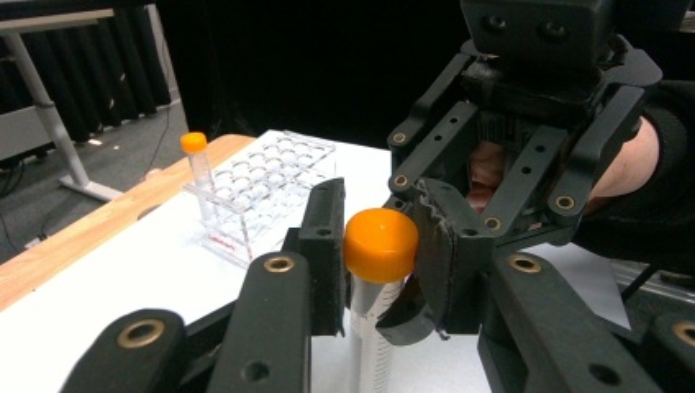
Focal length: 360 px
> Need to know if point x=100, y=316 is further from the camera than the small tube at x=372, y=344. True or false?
True
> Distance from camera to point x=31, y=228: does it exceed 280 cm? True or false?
False
